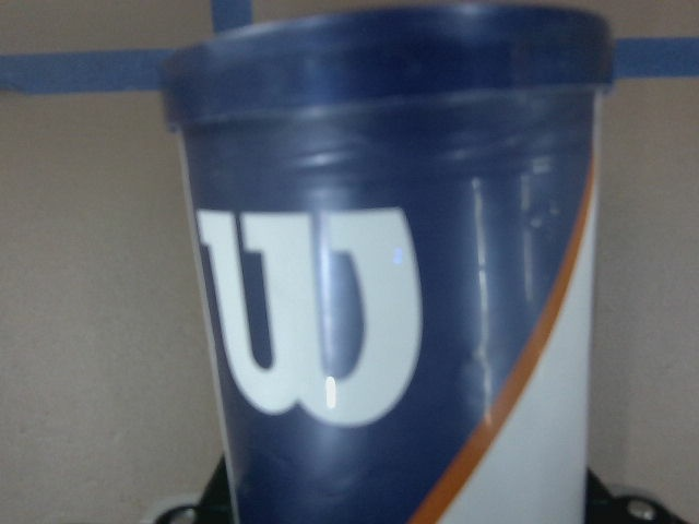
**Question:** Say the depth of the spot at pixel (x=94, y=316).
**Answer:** 5.7in

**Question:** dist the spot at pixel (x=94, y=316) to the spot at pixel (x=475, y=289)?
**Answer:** 4.2in

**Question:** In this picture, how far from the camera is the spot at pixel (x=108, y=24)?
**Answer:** 5.1in

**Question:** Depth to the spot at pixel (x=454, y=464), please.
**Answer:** 4.2in

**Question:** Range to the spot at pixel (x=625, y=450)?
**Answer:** 6.2in

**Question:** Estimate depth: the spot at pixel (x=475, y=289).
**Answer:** 4.0in

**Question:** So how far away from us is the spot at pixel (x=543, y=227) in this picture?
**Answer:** 4.2in

